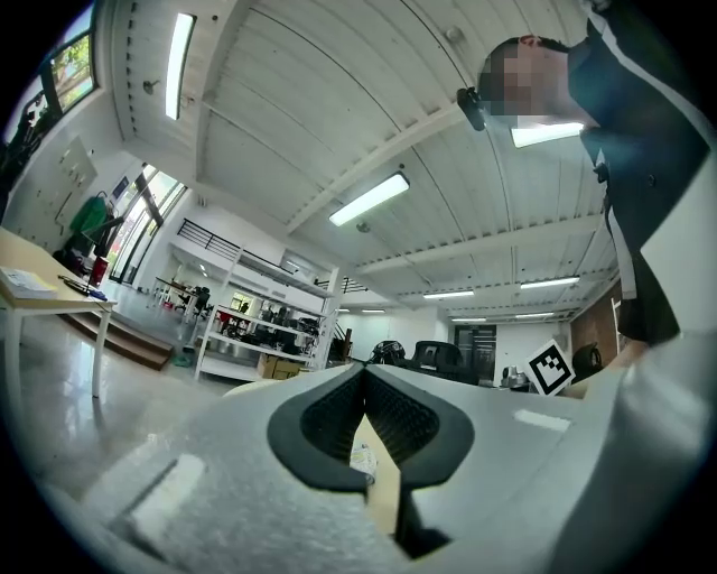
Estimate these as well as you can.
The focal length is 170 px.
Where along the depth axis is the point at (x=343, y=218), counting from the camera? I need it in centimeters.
Depth: 211.1 cm.
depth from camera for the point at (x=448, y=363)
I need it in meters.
It's roughly 0.844 m from the lens.
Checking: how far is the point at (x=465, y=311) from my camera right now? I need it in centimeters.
Approximately 536.5 cm.
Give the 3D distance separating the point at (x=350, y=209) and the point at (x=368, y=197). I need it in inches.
About 11.8 in apart.
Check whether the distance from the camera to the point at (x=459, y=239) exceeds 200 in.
No
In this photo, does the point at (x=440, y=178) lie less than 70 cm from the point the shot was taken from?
No
